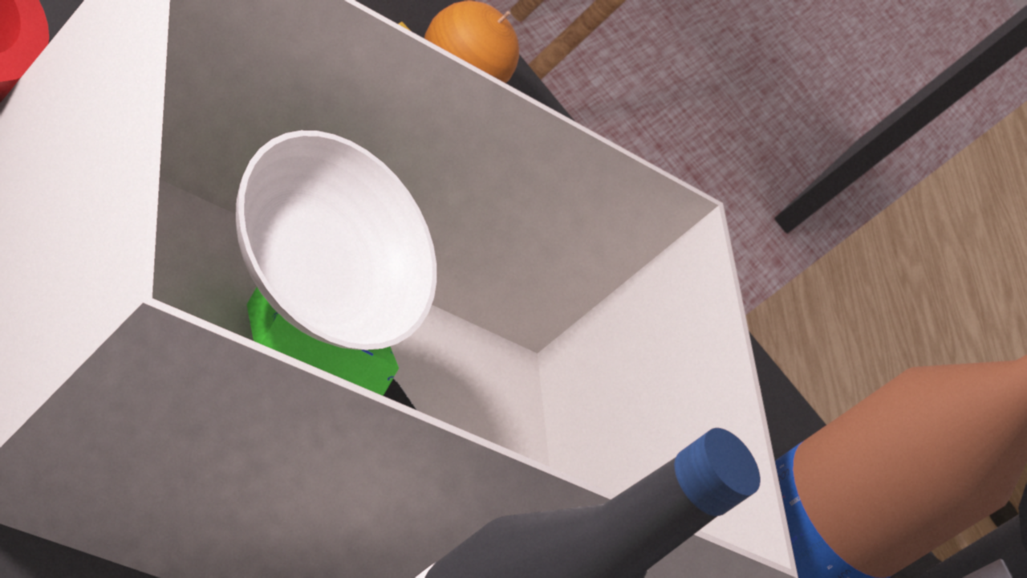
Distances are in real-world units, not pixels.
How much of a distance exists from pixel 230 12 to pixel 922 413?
41.4 cm

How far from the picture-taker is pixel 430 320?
1.182 meters

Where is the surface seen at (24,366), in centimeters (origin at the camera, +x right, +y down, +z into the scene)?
(-21.7, 3.4, 86.2)

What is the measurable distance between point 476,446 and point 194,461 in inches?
4.95

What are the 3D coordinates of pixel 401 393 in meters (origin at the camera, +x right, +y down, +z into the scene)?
(-0.064, 0.060, 1.112)

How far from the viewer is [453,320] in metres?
1.198

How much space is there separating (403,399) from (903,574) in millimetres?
406

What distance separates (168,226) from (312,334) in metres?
0.150

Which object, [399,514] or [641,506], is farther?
[399,514]

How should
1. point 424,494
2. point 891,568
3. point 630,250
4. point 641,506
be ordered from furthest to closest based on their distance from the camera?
point 630,250
point 891,568
point 424,494
point 641,506

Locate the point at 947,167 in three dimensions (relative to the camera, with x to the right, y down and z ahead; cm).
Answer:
(55.8, -15.6, 249.3)

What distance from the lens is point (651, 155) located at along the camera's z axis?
10.071ft

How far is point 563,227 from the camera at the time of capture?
1.148 meters

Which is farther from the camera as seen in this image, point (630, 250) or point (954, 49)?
point (954, 49)

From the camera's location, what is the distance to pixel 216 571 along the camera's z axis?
3.066 feet

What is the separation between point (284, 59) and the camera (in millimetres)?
1031

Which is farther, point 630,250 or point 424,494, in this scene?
point 630,250

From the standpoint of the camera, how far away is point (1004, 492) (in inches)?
40.08

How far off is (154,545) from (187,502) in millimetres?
39

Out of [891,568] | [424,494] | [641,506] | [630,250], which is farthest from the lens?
[630,250]

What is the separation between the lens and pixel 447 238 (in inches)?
45.17

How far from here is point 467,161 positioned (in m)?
1.100

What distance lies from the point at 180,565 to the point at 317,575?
0.216 feet
